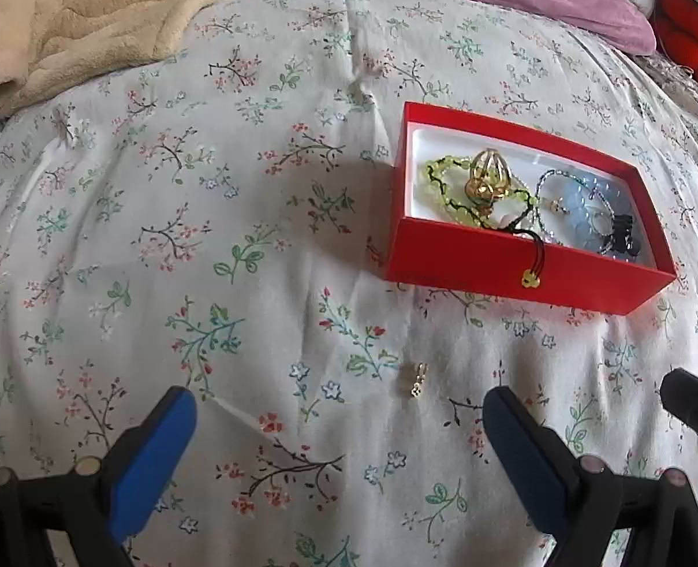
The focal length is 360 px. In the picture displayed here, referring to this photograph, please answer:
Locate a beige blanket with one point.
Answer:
[81, 3]

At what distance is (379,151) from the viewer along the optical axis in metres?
0.241

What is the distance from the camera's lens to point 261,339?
17.2 centimetres

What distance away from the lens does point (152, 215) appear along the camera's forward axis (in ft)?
0.699

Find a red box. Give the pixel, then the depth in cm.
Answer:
(518,275), 17.2 cm

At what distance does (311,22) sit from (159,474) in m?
0.393

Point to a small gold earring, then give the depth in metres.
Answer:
(417,383), 0.171 metres

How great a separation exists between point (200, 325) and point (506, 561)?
0.202 m

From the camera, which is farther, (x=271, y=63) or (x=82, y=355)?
(x=271, y=63)

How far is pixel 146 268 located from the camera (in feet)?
0.632

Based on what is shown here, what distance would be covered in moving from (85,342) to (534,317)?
270mm

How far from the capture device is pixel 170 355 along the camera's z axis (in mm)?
169

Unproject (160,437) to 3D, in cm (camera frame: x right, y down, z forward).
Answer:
(-5.0, 4.1, 7.8)

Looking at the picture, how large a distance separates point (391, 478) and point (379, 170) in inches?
7.46

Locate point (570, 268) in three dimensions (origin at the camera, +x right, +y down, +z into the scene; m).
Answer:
(0.116, -0.008, 0.160)

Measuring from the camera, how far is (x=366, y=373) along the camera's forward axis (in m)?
0.170

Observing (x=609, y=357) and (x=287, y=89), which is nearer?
(x=609, y=357)

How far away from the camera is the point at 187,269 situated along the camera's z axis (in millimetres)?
190

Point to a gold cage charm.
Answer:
(489, 179)

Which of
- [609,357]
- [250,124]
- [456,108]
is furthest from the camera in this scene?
[456,108]

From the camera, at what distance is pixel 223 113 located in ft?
0.850
